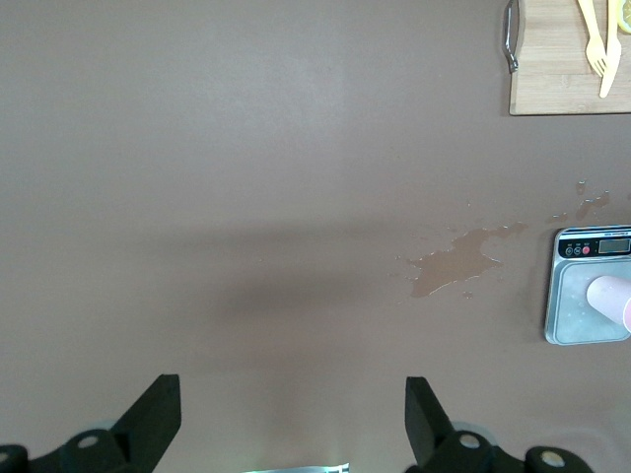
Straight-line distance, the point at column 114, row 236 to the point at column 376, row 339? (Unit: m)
My estimate is 0.438 m.
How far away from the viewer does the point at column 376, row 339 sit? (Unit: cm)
Its depth is about 63.7 cm.
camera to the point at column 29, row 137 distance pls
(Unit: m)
The depth is 0.517 m.
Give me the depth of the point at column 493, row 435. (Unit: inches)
Estimated at 27.8 in.
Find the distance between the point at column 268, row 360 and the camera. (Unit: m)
Looks like 0.627 m.
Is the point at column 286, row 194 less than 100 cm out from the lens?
Yes.
